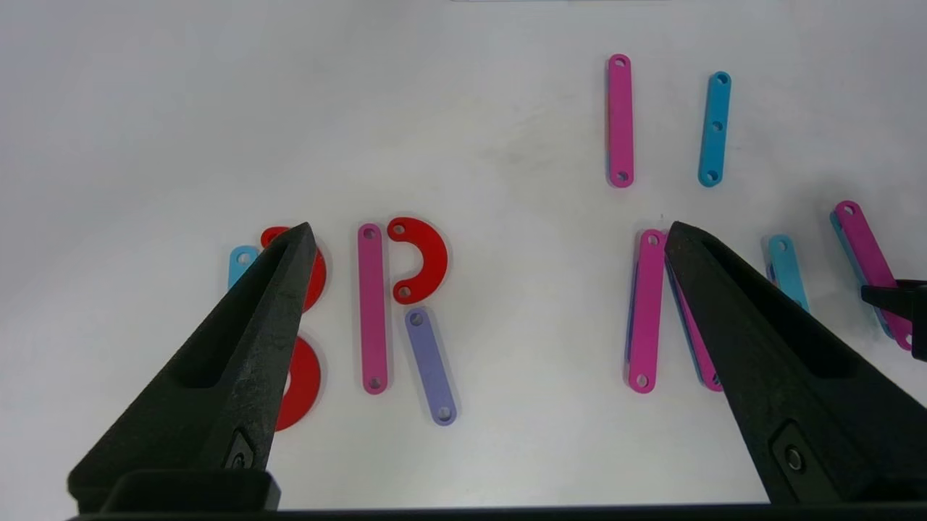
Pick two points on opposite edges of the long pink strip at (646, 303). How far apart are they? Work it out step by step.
True size ≈ 13.0 cm
Opposite edges: (640, 392), (652, 229)
Apparent size = √((652 − 640)² + (392 − 229)²) = 163 px
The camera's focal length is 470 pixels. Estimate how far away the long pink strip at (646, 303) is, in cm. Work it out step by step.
Distance = focal length × true size / apparent size = 470 × 13.0 / 163 = 37.5 cm
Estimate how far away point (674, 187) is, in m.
0.406
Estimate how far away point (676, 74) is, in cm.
44.0
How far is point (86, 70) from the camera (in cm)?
39.3
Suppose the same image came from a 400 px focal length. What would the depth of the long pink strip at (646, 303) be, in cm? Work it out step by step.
Distance = focal length × true size / apparent size = 400 × 13.0 / 163 = 31.9 cm
